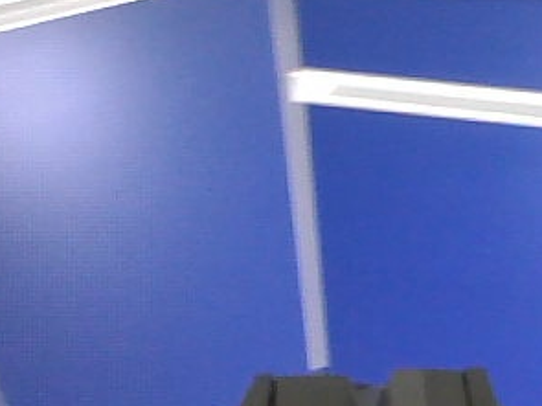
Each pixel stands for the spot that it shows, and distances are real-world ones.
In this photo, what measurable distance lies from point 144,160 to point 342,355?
395 millimetres

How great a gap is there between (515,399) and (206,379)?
37.1 cm

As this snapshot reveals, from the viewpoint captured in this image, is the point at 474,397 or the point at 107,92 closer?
the point at 474,397

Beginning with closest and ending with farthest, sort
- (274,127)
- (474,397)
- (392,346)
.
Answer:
(474,397) → (274,127) → (392,346)

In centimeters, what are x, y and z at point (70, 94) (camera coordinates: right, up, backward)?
(-17.2, 9.4, -81.2)

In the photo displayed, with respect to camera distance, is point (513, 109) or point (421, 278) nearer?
point (513, 109)

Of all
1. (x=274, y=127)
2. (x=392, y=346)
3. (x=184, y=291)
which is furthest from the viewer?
(x=392, y=346)

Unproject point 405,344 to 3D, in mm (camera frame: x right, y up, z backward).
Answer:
(159, -169, -1069)

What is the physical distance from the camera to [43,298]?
920 millimetres

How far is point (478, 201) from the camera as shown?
90.5cm

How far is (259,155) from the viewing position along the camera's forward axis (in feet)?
3.071

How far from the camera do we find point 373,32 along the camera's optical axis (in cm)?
83.6

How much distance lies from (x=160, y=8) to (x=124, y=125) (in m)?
0.114

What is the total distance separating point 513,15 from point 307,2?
7.46 inches

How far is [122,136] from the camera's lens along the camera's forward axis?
855mm

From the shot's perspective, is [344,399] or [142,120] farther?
[142,120]

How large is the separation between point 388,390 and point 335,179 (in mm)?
845

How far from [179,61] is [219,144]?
0.335ft

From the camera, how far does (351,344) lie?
1.109 metres

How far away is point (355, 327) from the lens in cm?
108.1

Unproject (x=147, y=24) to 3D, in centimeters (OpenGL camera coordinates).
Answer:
(-10.7, 15.6, -81.3)

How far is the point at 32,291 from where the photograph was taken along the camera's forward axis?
2.985ft

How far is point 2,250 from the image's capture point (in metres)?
0.867
